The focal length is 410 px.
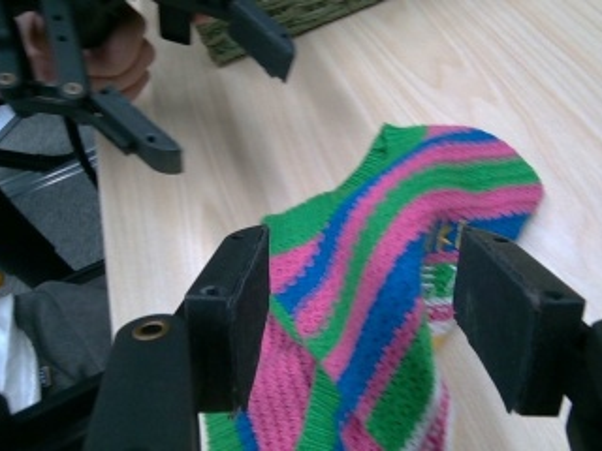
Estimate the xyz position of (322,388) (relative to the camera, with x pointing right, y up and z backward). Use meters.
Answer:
(0.010, -0.070, -0.176)

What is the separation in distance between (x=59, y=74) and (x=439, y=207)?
16.2 cm

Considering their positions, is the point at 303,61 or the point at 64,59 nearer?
the point at 64,59

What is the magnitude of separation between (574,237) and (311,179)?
145 mm

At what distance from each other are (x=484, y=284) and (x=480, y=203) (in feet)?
0.37

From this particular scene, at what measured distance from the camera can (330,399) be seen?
0.569 ft

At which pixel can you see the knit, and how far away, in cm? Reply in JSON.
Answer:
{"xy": [384, 273], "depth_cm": 14.7}

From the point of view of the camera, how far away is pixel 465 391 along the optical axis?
17.4cm

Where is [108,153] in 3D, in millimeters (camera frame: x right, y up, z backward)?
(-141, 53, -306)

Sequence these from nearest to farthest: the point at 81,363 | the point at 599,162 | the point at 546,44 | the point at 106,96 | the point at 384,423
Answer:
the point at 384,423 → the point at 106,96 → the point at 599,162 → the point at 546,44 → the point at 81,363

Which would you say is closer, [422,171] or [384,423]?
[384,423]

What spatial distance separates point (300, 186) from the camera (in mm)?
250

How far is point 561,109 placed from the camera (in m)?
0.23

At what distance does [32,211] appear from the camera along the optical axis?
1247 mm

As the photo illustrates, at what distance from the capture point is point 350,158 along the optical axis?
25.1 centimetres

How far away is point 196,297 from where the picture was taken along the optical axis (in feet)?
0.23

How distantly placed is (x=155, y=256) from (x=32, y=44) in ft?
0.40

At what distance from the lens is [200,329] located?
0.07 metres
